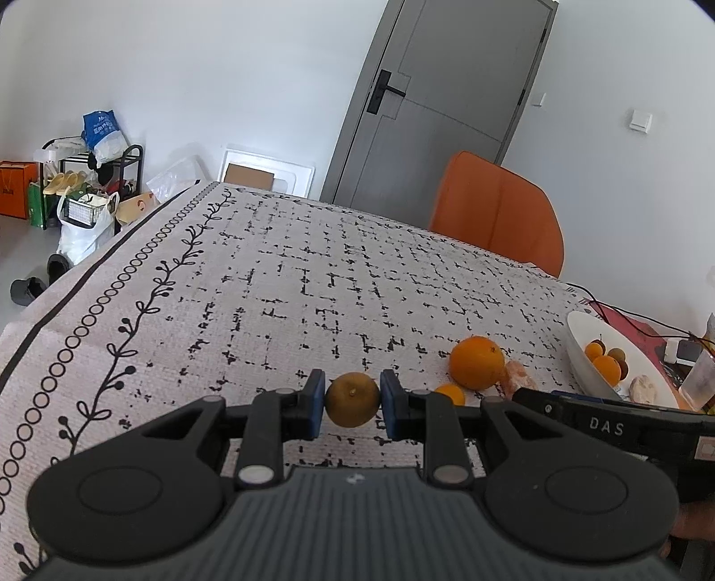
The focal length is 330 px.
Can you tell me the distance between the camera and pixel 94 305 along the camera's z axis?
0.548 ft

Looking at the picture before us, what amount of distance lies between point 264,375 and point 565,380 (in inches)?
11.12

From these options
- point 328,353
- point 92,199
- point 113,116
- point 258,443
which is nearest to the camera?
point 258,443

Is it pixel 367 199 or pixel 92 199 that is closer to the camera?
pixel 92 199

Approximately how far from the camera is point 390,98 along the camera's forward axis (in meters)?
1.391

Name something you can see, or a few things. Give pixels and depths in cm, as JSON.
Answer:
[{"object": "small brownish-green citrus fruit", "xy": [352, 398], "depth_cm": 12.2}, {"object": "plate", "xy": [581, 352], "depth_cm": 25.9}, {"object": "grey door", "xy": [447, 90], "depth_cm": 138.3}]

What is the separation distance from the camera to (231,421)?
0.288ft

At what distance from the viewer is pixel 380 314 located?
10.38 inches

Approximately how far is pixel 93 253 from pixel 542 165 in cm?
164.9

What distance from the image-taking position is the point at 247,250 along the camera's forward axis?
292mm

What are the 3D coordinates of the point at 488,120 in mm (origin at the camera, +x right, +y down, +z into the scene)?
(712, -949, 1482)

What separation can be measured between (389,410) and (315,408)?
25mm

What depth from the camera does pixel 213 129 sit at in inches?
54.46

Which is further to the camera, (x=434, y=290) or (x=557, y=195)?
(x=557, y=195)

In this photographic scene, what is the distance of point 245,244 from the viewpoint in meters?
0.302

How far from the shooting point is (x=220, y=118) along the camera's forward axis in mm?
1360

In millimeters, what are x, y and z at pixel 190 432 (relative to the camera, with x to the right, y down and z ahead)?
(-41, 33, 70)

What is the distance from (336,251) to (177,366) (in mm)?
219
